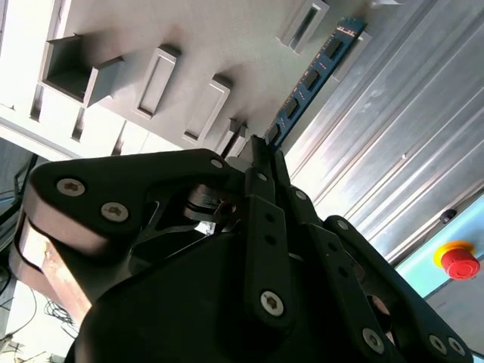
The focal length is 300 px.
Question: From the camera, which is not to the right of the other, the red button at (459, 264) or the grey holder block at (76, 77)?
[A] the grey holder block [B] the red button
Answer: A

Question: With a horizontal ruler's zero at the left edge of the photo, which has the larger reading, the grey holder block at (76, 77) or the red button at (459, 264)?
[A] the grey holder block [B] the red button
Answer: B

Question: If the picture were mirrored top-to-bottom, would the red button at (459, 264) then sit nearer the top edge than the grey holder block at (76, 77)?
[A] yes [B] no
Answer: A

